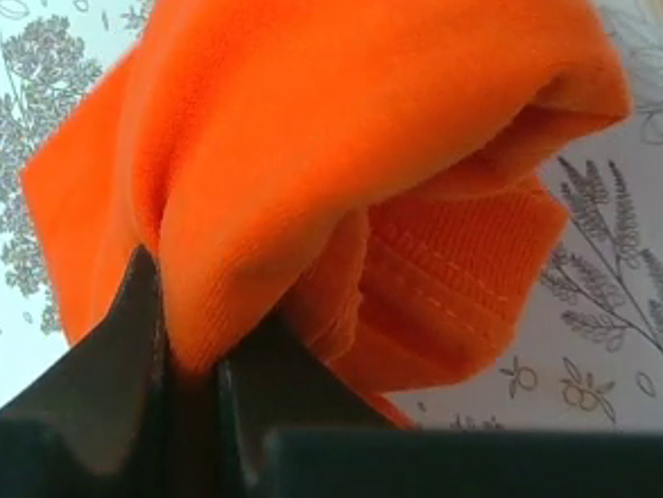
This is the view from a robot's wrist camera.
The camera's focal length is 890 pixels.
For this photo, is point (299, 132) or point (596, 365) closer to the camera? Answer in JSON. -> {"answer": "point (299, 132)"}
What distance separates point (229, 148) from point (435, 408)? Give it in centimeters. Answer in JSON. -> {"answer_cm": 18.6}
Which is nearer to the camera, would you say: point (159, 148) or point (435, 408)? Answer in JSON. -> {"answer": "point (159, 148)"}
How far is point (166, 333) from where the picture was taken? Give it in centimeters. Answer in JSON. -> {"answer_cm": 10.3}
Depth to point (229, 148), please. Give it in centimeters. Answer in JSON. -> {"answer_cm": 10.4}
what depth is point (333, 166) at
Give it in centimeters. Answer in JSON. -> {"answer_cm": 9.6}
